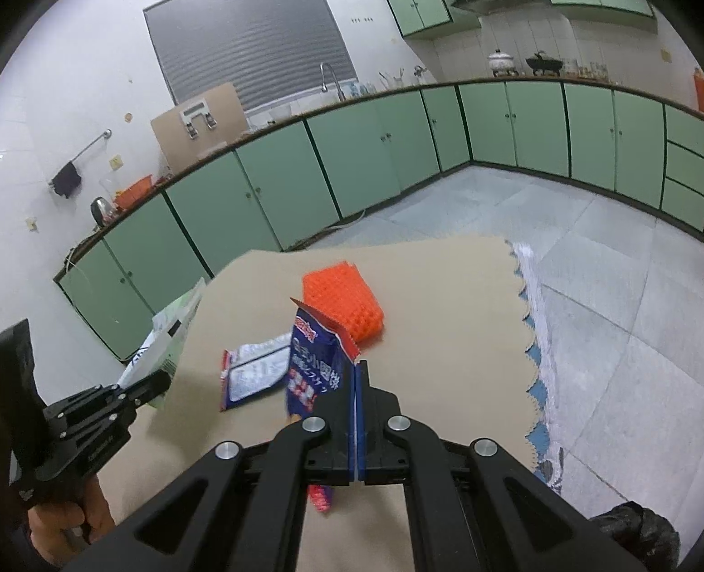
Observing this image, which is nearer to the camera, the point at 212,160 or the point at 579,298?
the point at 579,298

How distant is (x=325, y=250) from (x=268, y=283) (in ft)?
0.355

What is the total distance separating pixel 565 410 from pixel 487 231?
985 millimetres

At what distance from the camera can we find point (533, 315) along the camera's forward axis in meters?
0.222

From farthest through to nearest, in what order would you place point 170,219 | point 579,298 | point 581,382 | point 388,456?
point 170,219, point 579,298, point 581,382, point 388,456

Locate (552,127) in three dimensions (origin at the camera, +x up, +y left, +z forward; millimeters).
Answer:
(1089, -1342, 1288)

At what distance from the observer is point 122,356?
4.273 feet

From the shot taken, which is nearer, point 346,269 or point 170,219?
point 346,269

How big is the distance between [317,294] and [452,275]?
0.510 ft

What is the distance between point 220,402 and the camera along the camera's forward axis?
0.268m

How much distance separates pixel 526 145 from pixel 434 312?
2.061 meters

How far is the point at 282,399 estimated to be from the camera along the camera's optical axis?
25.1 cm

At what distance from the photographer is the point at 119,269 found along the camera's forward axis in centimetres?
115.4

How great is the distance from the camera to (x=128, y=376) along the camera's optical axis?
16.2cm

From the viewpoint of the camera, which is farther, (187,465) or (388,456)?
(187,465)

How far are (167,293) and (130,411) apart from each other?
60.37 inches

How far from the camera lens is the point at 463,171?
2.080 m

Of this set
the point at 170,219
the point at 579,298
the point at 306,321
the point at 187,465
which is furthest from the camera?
the point at 170,219

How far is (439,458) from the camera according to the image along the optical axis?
0.063 metres

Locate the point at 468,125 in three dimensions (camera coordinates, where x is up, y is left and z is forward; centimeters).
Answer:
(135.7, -97.4, 191.8)

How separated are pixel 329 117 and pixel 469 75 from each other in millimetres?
1740

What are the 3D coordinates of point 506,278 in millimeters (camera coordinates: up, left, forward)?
(10, -169, 273)

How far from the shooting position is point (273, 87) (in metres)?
1.626
